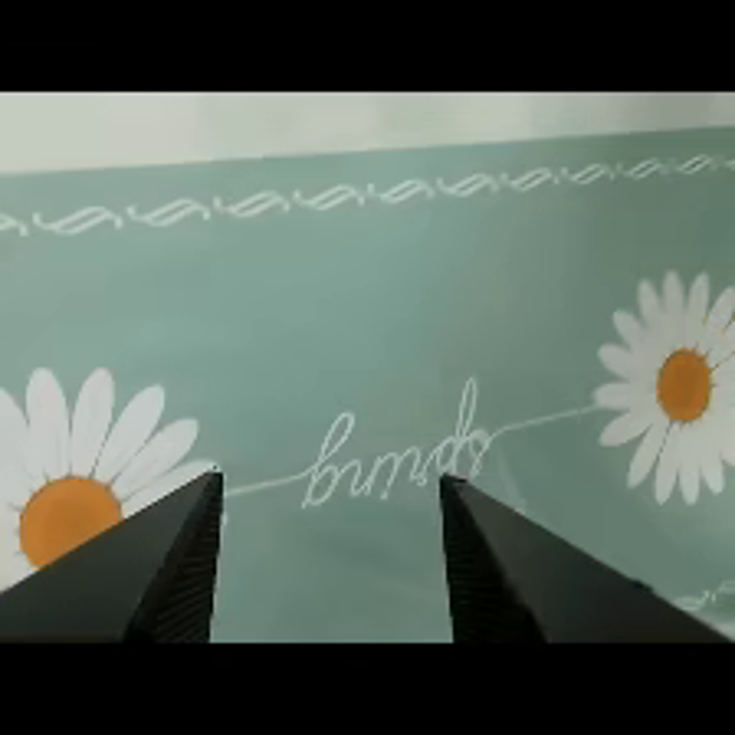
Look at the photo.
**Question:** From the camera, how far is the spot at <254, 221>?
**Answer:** 32.6 centimeters

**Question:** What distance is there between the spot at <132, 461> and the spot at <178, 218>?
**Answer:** 9.8 centimeters

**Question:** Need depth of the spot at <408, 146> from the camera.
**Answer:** 35.2 centimeters

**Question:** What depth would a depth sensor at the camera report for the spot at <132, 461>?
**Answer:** 30.9 centimeters

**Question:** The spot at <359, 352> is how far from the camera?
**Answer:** 34.6 centimeters

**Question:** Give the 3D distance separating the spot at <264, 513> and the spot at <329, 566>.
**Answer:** 3.9 centimeters

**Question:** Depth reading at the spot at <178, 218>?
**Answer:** 31.4 centimeters

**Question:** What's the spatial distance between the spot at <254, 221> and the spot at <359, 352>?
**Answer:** 7.2 centimeters

